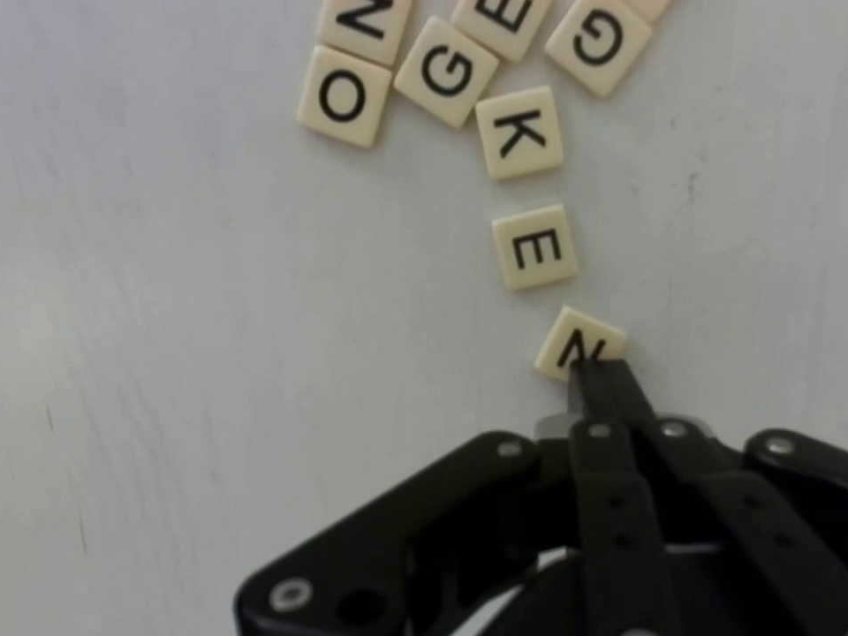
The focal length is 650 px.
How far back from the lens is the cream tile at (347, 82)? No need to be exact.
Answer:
Estimated at 15 centimetres.
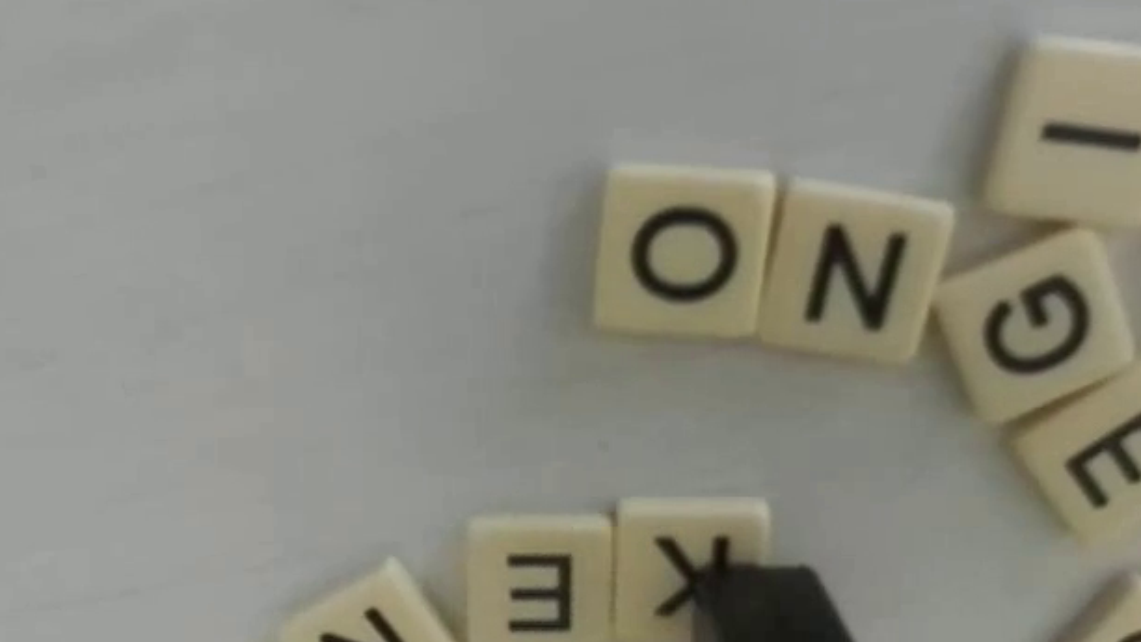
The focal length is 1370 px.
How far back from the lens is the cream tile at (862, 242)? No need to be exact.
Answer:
Estimated at 15 centimetres.
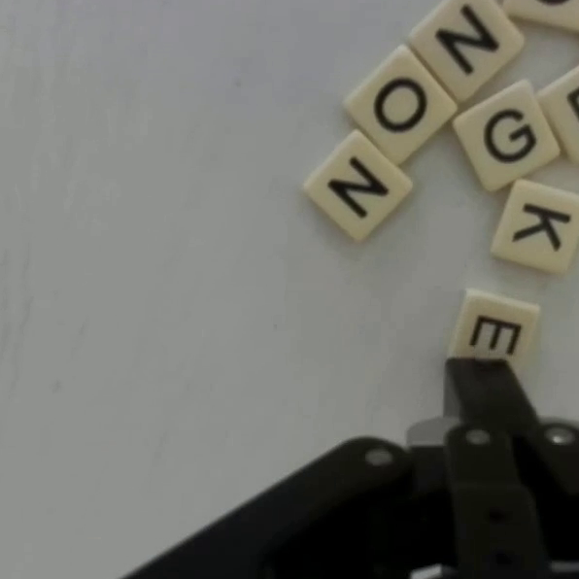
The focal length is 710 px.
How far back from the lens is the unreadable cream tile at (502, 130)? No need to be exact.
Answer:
Estimated at 16 centimetres.
